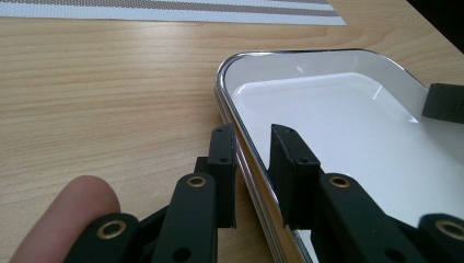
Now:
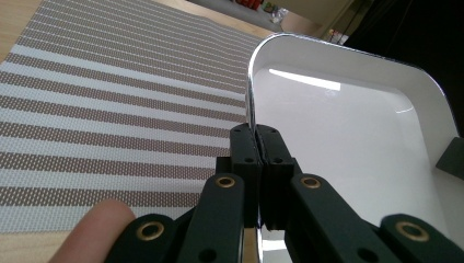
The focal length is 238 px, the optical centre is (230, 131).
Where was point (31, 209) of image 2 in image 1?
out of view
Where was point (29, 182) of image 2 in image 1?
out of view
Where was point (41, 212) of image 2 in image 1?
out of view
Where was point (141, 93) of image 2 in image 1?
out of view
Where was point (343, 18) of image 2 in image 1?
out of view
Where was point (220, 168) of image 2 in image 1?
on the gripper
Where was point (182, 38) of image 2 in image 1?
out of view
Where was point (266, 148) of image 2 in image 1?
on the gripper
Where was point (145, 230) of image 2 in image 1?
on the gripper
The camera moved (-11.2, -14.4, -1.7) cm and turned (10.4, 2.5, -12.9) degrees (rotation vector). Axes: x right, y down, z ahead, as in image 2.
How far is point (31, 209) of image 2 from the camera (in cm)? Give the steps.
Same point in image 1: out of view, so can't triangulate
Depth by eye ≈ 13.7 cm
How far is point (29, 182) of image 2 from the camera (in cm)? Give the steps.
Same point in image 1: out of view, so can't triangulate
Depth by eye ≈ 14.4 cm
